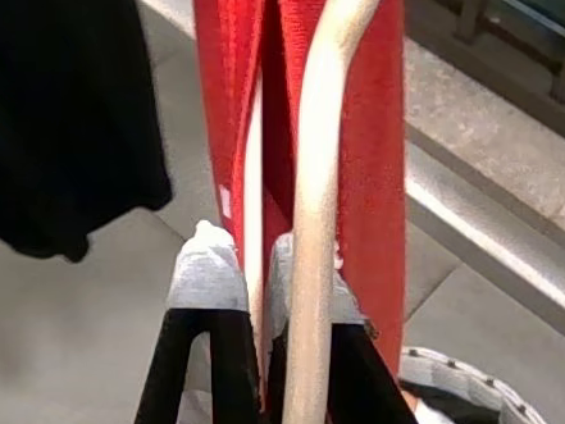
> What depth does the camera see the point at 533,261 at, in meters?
Its depth is about 1.141 meters.
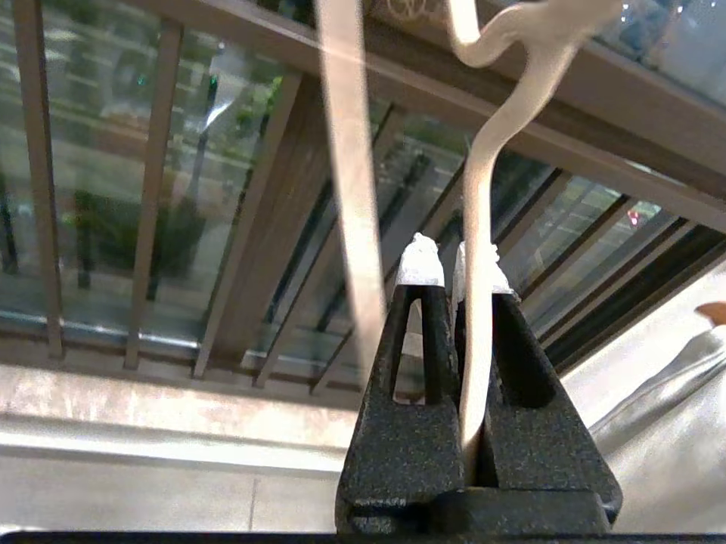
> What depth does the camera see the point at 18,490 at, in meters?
Its depth is about 1.105 meters.
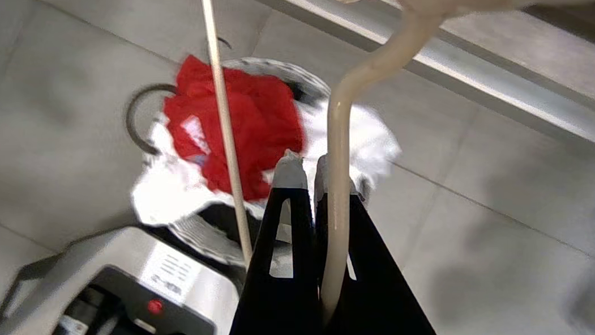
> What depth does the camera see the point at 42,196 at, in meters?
Its depth is about 0.948 meters.
